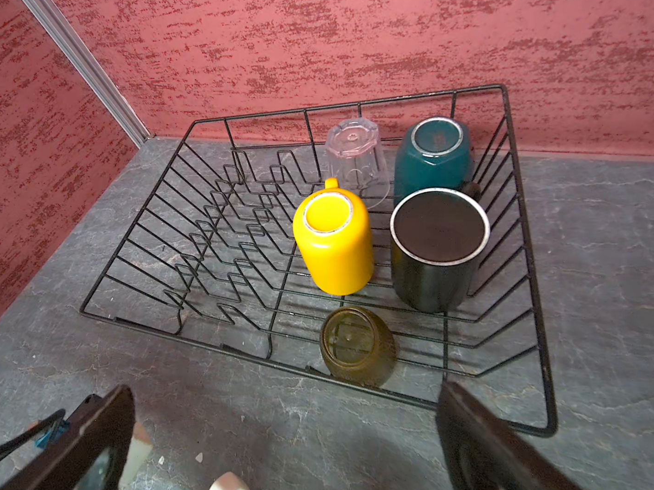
Prompt: Switching this landscape shot to portrait by rotating it 90 degrees to the right, is the dark mug at <438, 220> above or below the yellow mug at <330, 220>? Answer in JSON.
Response: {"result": "below"}

Prompt: Should a rope on the dish rack at <204, 276> be pulled leftwards to centre it in the frame? Answer in JSON.
Response: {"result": "no"}

Prompt: To bring the yellow mug at <330, 220> horizontally closer to the dark mug at <438, 220>, is moving it leftward in the image the wrong way? Answer in JSON.
Response: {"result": "yes"}

